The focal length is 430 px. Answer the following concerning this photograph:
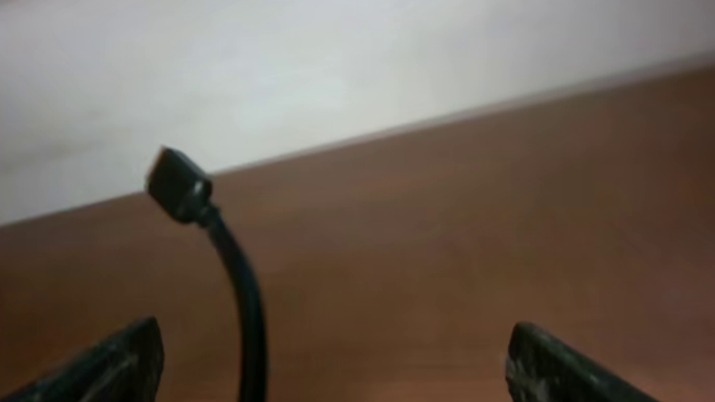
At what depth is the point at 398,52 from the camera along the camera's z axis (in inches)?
24.12

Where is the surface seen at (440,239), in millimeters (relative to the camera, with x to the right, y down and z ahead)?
(98, 45, 514)

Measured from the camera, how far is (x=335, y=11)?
0.578 meters

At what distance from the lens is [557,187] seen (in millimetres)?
521

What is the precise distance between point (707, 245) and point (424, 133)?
0.380 metres

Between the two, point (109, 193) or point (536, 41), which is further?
point (109, 193)

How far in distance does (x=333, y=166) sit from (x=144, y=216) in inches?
14.16

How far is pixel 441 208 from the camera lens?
1.805 ft

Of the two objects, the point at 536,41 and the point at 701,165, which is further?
the point at 536,41

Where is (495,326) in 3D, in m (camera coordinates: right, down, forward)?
(0.131, 0.119, 0.414)

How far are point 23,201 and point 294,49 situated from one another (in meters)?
0.690

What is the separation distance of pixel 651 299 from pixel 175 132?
696 mm

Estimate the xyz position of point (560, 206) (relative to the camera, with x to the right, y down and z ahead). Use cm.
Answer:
(23.1, 0.6, 49.7)

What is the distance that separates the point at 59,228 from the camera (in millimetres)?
811

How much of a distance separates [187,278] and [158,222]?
7.19 inches

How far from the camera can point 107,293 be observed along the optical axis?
619 mm

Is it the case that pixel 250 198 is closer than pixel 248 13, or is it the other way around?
pixel 248 13

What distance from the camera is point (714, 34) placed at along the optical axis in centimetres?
57.7

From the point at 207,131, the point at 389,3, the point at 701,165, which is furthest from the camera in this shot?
the point at 207,131

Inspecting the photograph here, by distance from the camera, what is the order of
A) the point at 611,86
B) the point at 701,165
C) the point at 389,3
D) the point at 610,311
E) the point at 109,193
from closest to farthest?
the point at 610,311 < the point at 701,165 < the point at 389,3 < the point at 611,86 < the point at 109,193

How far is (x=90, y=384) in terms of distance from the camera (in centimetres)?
6.6

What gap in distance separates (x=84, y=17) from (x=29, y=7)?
8.1cm

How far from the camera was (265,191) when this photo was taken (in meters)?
0.694
